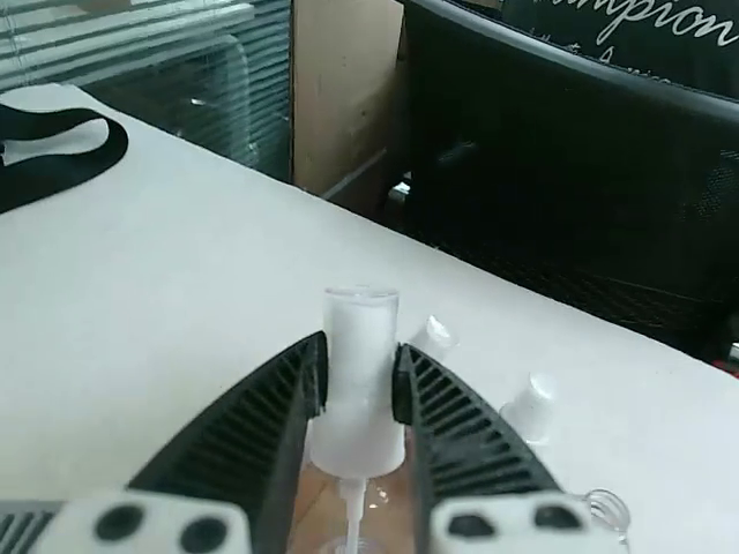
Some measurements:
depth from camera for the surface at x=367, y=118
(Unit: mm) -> Approximately 1768 millimeters.
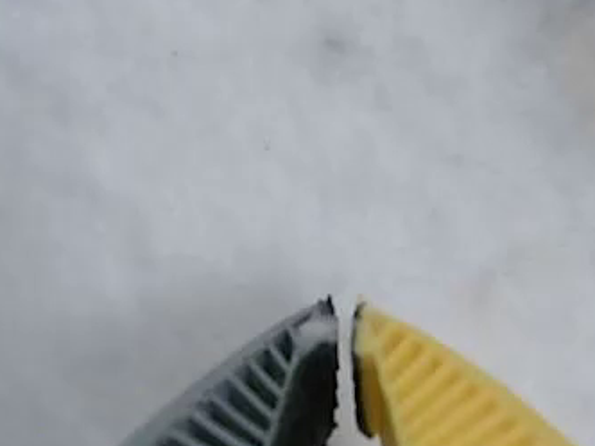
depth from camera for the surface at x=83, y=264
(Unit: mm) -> Approximately 178 millimeters.
